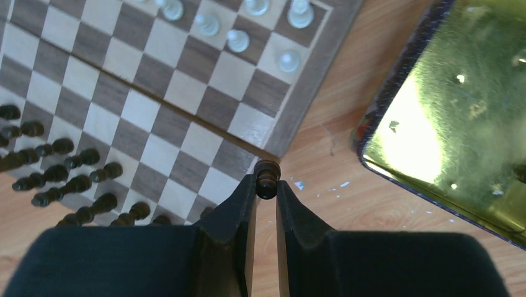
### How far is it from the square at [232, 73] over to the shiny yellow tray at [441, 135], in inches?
I'd say 7.1 in.

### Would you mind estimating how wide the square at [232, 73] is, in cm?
Looks like 2.9 cm.

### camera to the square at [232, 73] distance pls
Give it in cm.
Estimated at 21.5 cm.

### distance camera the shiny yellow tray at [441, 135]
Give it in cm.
The depth is 22.3 cm.

